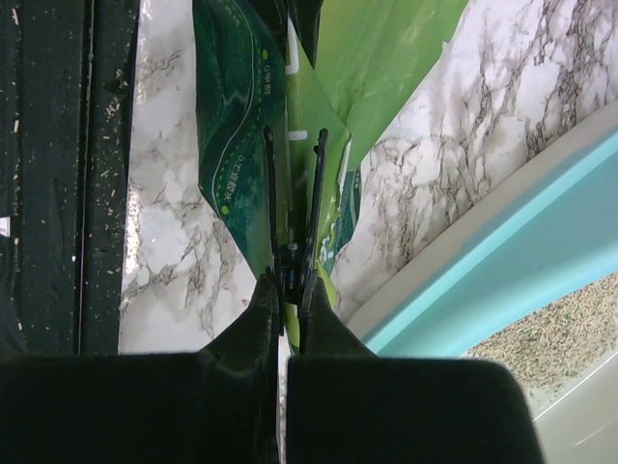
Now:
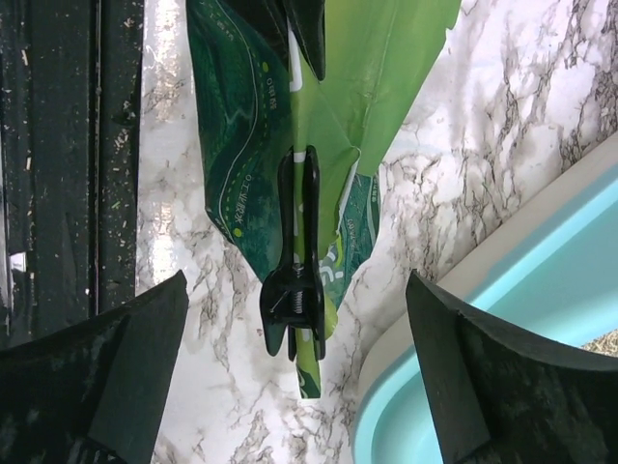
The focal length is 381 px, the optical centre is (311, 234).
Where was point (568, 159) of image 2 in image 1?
[533, 150]
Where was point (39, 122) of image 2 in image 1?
[28, 84]
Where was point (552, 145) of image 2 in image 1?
[520, 135]
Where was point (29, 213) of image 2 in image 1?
[15, 177]
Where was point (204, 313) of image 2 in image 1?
[191, 283]
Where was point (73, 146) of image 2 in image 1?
[64, 111]
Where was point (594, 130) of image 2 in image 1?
[556, 124]
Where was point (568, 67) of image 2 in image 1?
[536, 64]
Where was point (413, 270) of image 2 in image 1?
[391, 247]
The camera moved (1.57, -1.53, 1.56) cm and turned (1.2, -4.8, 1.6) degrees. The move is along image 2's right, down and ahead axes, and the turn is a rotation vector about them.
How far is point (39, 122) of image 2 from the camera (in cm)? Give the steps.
Same point in image 1: (28, 84)
Lens distortion: small
With the camera's turn undone = (28, 84) rotated by (-1.2, 4.8, -1.6) degrees = (73, 108)
Parallax in x = 73 − 39 = 34 px
Pixels from centre = 73 − 311 = -238 px
Depth = (focal length × move right − pixels from centre × move ahead) ÷ parallax = (381 × 1.57 − (-238) × 1.56) ÷ 34 = (598.17 − (-371.28)) ÷ 34 = 969.45 ÷ 34 = 28.5 cm
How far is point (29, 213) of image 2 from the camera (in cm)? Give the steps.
Same point in image 1: (15, 177)
Lens distortion: small
With the camera's turn undone = (15, 177) rotated by (-1.2, 4.8, -1.6) degrees = (63, 196)
Parallax in x = 63 − 29 = 34 px
Pixels from centre = 63 − 311 = -248 px
Depth = (focal length × move right − pixels from centre × move ahead) ÷ parallax = (381 × 1.57 − (-248) × 1.56) ÷ 34 = (598.17 − (-386.88)) ÷ 34 = 985.05 ÷ 34 = 29.0 cm
